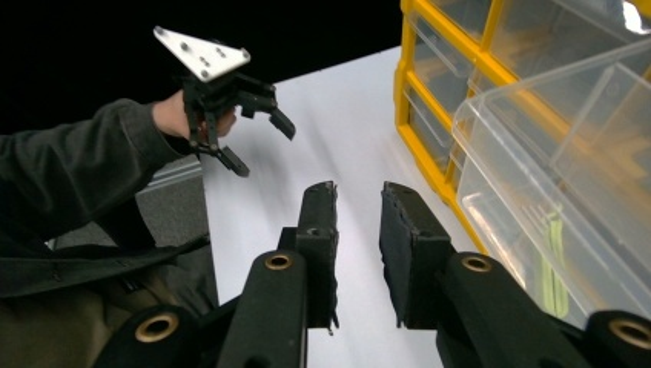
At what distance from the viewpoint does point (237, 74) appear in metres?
0.405

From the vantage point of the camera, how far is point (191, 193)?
4.488ft

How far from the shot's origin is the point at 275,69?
1.027 m

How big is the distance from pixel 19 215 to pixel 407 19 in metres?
0.556

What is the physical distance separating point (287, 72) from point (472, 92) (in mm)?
812

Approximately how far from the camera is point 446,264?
7.3 cm

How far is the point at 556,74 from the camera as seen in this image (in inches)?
5.70

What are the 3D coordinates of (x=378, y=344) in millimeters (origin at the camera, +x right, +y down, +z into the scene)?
(58, 171, 357)

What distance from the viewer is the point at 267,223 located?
1.525ft

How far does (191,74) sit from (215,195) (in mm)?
193

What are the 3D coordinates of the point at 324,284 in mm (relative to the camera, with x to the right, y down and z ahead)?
(0, 23, 77)

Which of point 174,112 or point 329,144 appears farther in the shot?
point 329,144

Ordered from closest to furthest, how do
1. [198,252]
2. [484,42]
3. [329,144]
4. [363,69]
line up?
[484,42] → [329,144] → [198,252] → [363,69]

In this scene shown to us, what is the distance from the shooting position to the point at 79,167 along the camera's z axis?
1.430ft

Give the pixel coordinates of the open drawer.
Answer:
[568,177]

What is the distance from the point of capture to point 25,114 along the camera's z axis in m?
1.046

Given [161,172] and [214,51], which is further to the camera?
[161,172]

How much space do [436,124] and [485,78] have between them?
0.110 m
